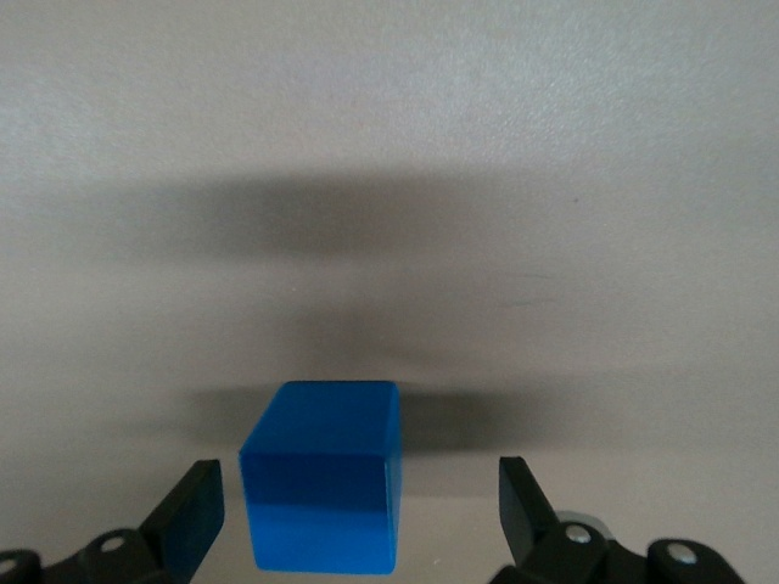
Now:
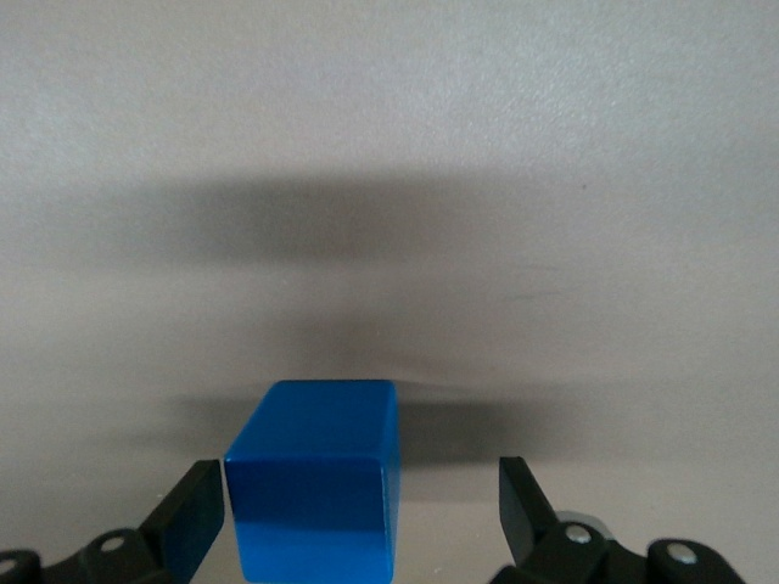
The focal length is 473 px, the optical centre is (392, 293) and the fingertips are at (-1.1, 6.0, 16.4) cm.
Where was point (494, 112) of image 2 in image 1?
[491, 131]
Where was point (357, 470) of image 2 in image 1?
[362, 466]
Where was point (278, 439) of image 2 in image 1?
[288, 432]
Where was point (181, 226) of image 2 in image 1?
[187, 225]
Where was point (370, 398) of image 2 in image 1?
[374, 398]
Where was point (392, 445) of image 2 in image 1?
[394, 441]
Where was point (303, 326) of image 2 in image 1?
[311, 324]
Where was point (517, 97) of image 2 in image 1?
[513, 118]
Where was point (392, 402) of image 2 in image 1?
[394, 401]
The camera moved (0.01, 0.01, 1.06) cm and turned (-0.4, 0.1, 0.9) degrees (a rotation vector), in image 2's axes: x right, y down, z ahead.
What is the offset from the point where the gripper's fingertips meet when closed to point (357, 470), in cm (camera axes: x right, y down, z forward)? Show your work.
Match in image 1: (362, 466)
Lens distortion: small
Corrected for the turn = (362, 466) rotated by (0.4, -0.1, -0.9) degrees = (364, 463)
Parallax in x = 364 - 357 = 7 px, too small to triangulate
Depth by eye ≈ 13.4 cm
Right of the camera = (x - centre x) × depth / focal length = (357 - 392) × 13.4 / 473 = -1.0 cm
Down from the camera = (y - centre y) × depth / focal length = (470 - 293) × 13.4 / 473 = 5.0 cm
From the fingertips = (right, down, depth) - fingertips = (-1.0, 5.0, 13.4) - (-1.1, 6.0, 16.4) = (0.1, -1.0, -3.0) cm
Would closing now pinch that exact spot? maybe
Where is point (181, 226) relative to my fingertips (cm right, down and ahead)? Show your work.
Match in image 1: (187, 225)
Lens distortion: small
Corrected for the turn = (187, 225) rotated by (0.4, -0.1, -0.9) degrees = (185, 225)
Parallax in x = 185 - 181 = 4 px, too small to triangulate
Depth by eye ≈ 16.9 cm
Right of the camera = (x - centre x) × depth / focal length = (181 - 392) × 16.9 / 473 = -7.5 cm
Down from the camera = (y - centre y) × depth / focal length = (226 - 293) × 16.9 / 473 = -2.4 cm
From the fingertips = (right, down, depth) - fingertips = (-7.5, -2.4, 16.9) - (-1.1, 6.0, 16.4) = (-6.4, -8.4, 0.5) cm
Would closing now pinch that exact spot? no
